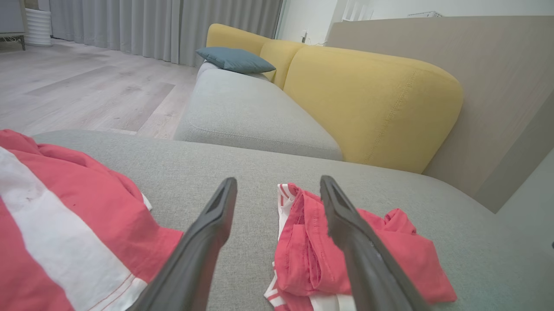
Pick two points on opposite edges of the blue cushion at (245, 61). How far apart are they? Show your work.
True size ≈ 66.3 cm
Edge pixels: (196, 51), (274, 68)
Size in pixels = √((274 − 196)² + (68 − 51)²) = 80 px
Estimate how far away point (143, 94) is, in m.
1.68
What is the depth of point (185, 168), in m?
0.33
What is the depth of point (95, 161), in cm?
24.6
